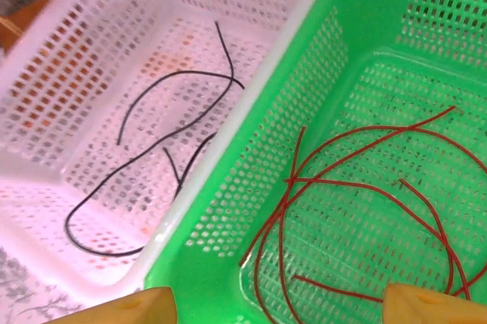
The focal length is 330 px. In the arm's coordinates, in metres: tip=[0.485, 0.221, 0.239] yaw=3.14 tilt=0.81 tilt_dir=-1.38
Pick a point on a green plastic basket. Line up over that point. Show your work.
Green plastic basket: at (393, 47)
Spot straight below the gripper: (327, 298)
Offset right in the picture ≈ 0.090 m
Offset up in the picture ≈ 0.249 m
Picture right, in the arm's axes = (cos(yaw), sin(yaw)) = (cos(3.14), sin(3.14)) = (-1.000, 0.002)
Picture up, in the arm's axes = (-sin(yaw), cos(yaw)) = (-0.002, -1.000)
Move = offset right × picture right + offset up × picture up = 0.090 × (-1.000, 0.002) + 0.249 × (-0.002, -1.000) = (-0.090, -0.249) m
Target = tip + move = (0.485, 0.221) + (-0.090, -0.249) = (0.395, -0.028) m
Distance to move = √((-0.090)² + (-0.249)²) = 0.265 m
Lined up to begin with (within 0.02 m)? 0.265 ≥ 0.02, so no
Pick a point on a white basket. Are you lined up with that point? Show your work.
White basket: at (120, 29)
Spot straight below the gripper: (327, 298)
Offset right in the picture ≈ -0.222 m
Offset up in the picture ≈ 0.310 m
Picture right, in the arm's axes = (cos(yaw), sin(yaw)) = (cos(3.14), sin(3.14)) = (-1.000, 0.002)
Picture up, in the arm's axes = (-sin(yaw), cos(yaw)) = (-0.002, -1.000)
Move = offset right × picture right + offset up × picture up = -0.222 × (-1.000, 0.002) + 0.310 × (-0.002, -1.000) = (0.221, -0.310) m
Target = tip + move = (0.485, 0.221) + (0.221, -0.310) = (0.706, -0.089) m
Distance to move = √(0.221² + (-0.310)²) = 0.381 m
Lined up (within 0.02 m)? 0.381 ≥ 0.02, so no
